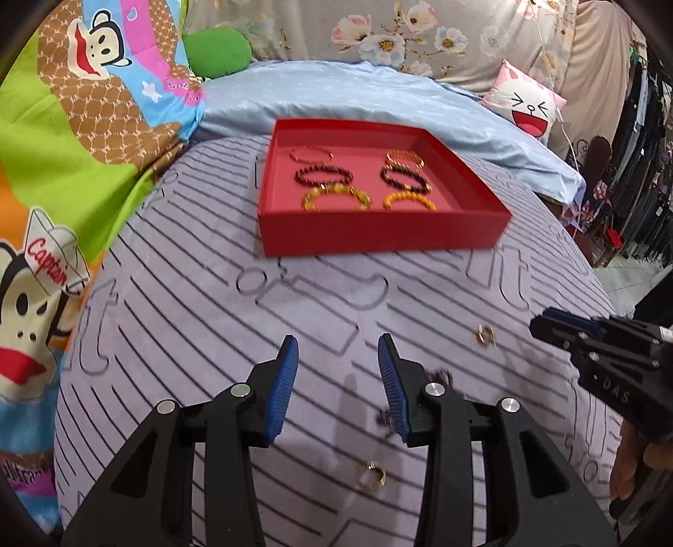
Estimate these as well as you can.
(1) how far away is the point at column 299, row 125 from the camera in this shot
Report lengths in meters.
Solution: 0.337 meters
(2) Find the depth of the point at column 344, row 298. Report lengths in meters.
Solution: 0.199 meters
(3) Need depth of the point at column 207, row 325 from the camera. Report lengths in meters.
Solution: 0.170 meters
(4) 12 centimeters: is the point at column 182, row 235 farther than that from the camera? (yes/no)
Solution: Yes
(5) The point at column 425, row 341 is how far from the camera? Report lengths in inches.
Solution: 7.1 inches
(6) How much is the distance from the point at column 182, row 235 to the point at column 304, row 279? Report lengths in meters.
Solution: 0.137 meters
